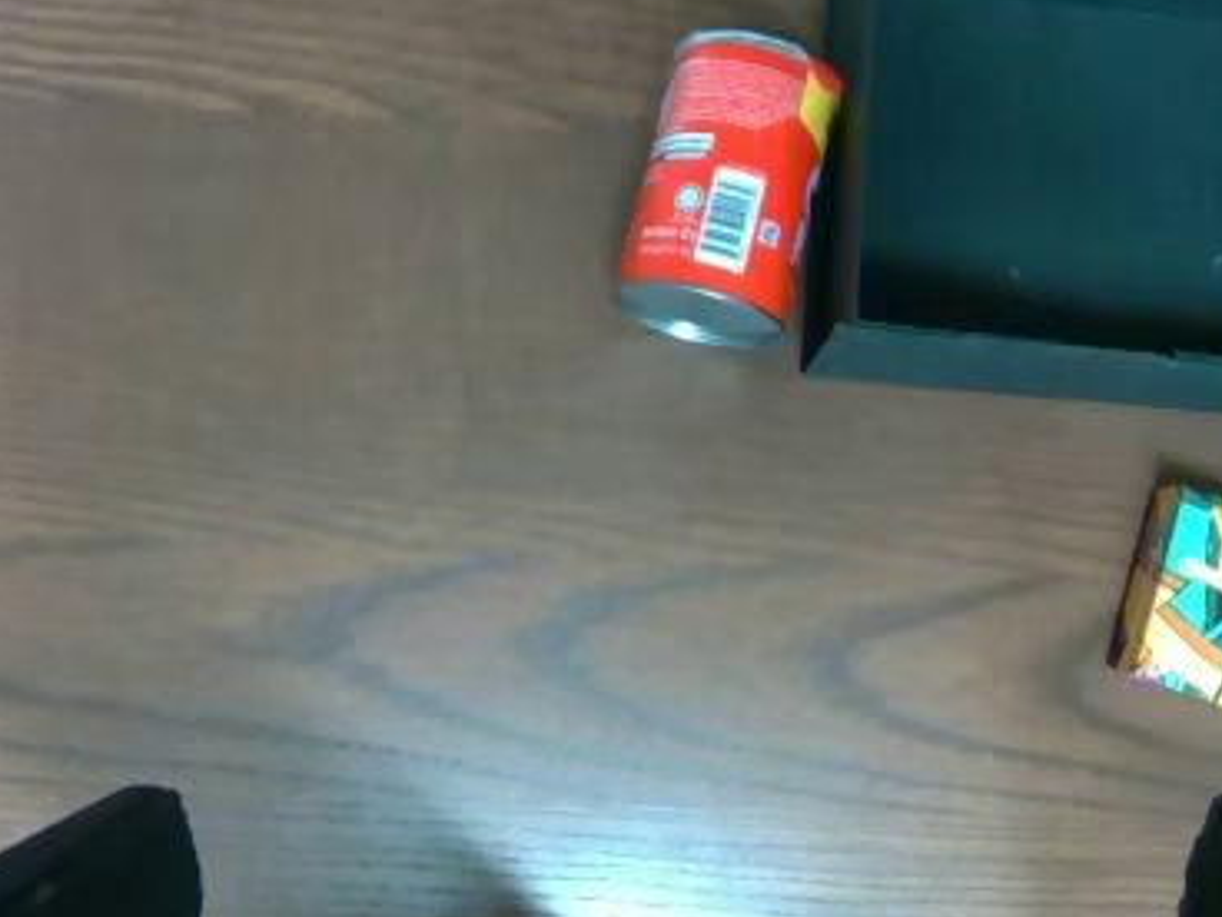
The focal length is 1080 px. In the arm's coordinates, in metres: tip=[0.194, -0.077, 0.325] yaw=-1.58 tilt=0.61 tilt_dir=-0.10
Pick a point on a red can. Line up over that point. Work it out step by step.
Red can: pixel (715, 247)
Going straight down, the gripper lands at: (622, 678)
Offset right in the picture: about 0.028 m
Offset up in the picture: about 0.153 m
Picture right, in the arm's axes = (cos(yaw), sin(yaw)) = (cos(-1.58), sin(-1.58)) = (-0.009, -1.000)
Picture up, in the arm's axes = (-sin(yaw), cos(yaw)) = (1.000, -0.009)
Move = offset right * picture right + offset up * picture up = 0.028 * (-0.009, -1.000) + 0.153 * (1.000, -0.009) = (0.153, -0.029) m
Target = tip + move = (0.194, -0.077) + (0.153, -0.029) = (0.347, -0.106) m
Distance to move = sqrt(0.153^2 + (-0.029)^2) = 0.156 m
Already lined up (within 0.02 m)? 0.156 >= 0.02, so no
